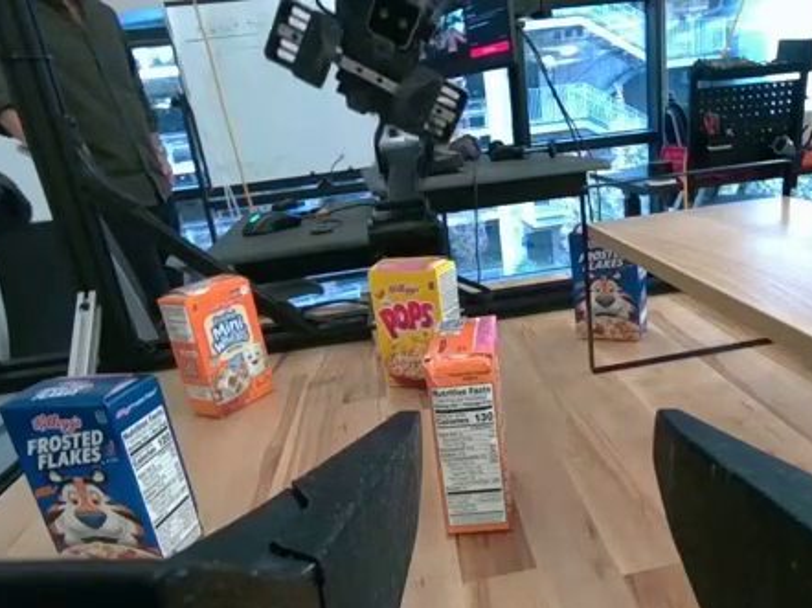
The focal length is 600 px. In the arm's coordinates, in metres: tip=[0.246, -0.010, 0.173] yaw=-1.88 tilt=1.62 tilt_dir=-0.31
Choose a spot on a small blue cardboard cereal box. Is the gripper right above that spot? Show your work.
Small blue cardboard cereal box: at (87, 423)
Where the gripper would land: below the picture
Gap right in the picture ≈ -0.247 m
Gap up in the picture ≈ 0.204 m
Picture right, in the arm's axes = (cos(yaw), sin(yaw)) = (cos(-1.88), sin(-1.88)) = (-0.304, -0.953)
Picture up, in the arm's axes = (-sin(yaw), cos(yaw)) = (0.953, -0.304)
Move = gap right × picture right + gap up × picture up = -0.247 × (-0.304, -0.953) + 0.204 × (0.953, -0.304) = (0.269, 0.173) m
Target = tip + move = (0.246, -0.010) + (0.269, 0.173) = (0.515, 0.163) m
Distance to move = √(0.269² + 0.173²) = 0.320 m
Lined up (within 0.02 m)? 0.320 ≥ 0.02, so no
